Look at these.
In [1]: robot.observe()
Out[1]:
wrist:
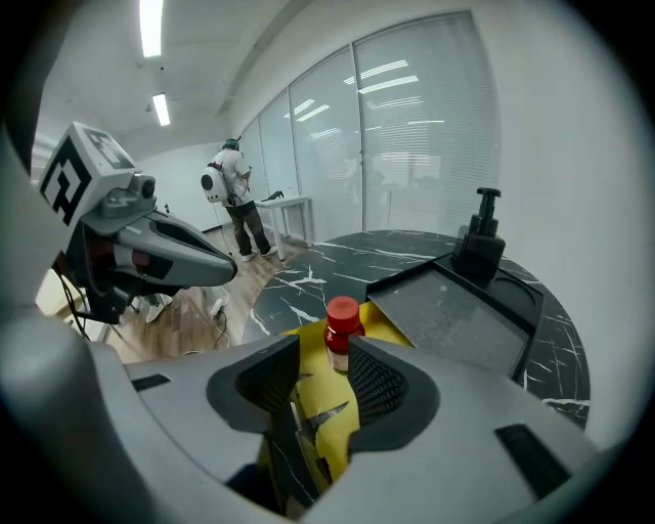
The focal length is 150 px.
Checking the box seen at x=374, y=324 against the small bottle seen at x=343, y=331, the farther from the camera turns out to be the box.
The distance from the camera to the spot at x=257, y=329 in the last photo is 24 cm.
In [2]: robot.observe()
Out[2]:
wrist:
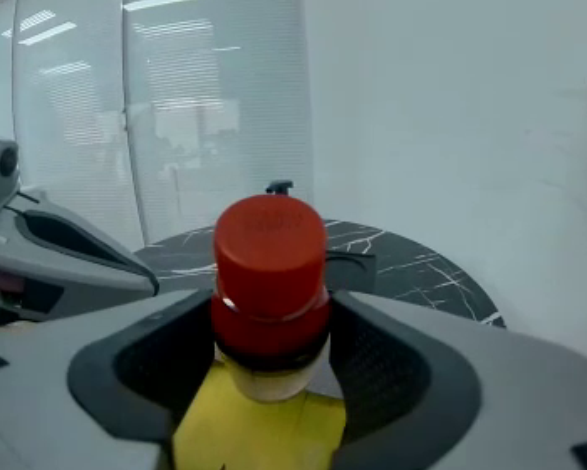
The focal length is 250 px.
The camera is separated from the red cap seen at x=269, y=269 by 7 cm.
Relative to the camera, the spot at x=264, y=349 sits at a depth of 9 cm.
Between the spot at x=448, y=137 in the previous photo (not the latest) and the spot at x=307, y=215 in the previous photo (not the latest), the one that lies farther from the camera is the spot at x=307, y=215 in the previous photo (not the latest).
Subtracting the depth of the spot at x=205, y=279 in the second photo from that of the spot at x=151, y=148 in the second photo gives 77 cm.
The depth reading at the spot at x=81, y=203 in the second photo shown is 143 cm.
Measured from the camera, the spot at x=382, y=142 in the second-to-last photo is 109 cm away.
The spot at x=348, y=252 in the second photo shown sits 45 cm from the camera.
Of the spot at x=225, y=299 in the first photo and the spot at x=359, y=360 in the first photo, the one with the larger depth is the spot at x=225, y=299 in the first photo.
